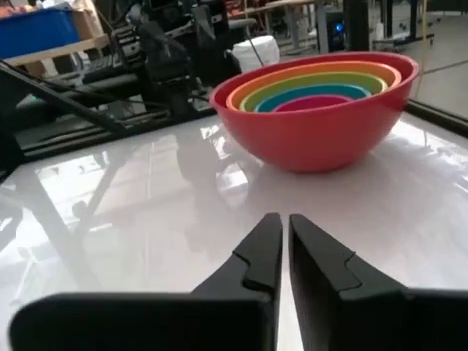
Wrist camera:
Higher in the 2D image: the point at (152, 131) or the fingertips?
The point at (152, 131).
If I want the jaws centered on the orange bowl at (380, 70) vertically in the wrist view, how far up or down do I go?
Up 32 mm.
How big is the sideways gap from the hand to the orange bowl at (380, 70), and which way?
Right 165 mm.
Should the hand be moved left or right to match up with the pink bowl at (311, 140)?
Right.
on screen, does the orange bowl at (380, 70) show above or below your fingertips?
Above.
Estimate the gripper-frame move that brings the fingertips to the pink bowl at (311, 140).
Right 55 mm / down 32 mm / forward 234 mm.
